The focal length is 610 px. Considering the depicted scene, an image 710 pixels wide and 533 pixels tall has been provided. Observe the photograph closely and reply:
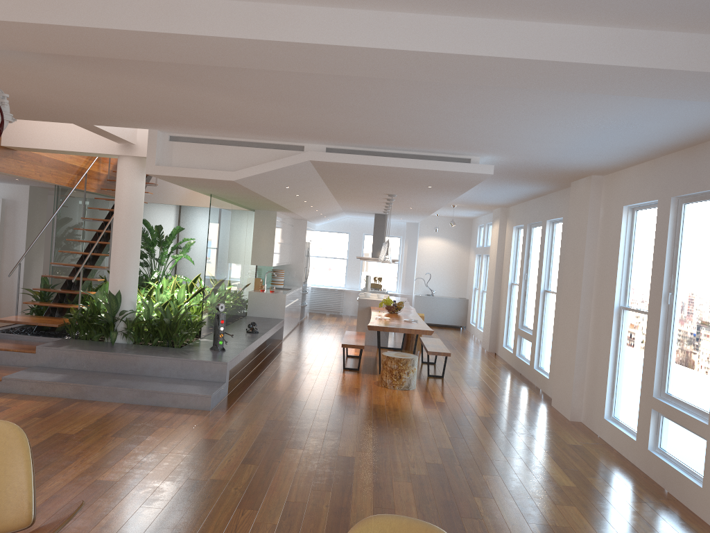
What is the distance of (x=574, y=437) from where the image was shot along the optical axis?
612 centimetres

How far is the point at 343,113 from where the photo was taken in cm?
467

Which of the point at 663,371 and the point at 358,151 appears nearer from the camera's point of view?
the point at 663,371

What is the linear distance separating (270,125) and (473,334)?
376 inches

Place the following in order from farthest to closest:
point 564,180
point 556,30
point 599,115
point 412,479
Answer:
point 564,180, point 412,479, point 599,115, point 556,30

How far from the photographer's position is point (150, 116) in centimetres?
543

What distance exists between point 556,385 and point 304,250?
285 inches

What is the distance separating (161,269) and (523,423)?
7663 mm

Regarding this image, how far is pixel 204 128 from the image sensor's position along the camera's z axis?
5.76m

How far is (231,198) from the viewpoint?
27.9 ft

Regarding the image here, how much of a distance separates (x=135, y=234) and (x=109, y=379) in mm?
1823

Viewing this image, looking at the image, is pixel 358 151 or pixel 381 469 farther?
pixel 358 151

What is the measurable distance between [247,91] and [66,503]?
288cm

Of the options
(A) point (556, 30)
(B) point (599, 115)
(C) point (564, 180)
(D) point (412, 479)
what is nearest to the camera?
(A) point (556, 30)

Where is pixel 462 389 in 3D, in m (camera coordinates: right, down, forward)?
(1.40, 1.59, 7.96)

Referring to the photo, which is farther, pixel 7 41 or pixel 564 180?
pixel 564 180

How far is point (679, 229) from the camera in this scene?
5.06m

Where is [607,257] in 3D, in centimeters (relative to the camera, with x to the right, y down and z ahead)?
(263, -10, 640)

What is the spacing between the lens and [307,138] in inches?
231

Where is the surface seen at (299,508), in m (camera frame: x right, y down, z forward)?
(-0.36, 1.55, 3.94)

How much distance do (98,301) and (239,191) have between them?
2.16m

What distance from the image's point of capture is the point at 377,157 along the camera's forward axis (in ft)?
19.8

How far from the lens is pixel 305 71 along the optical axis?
11.0 ft
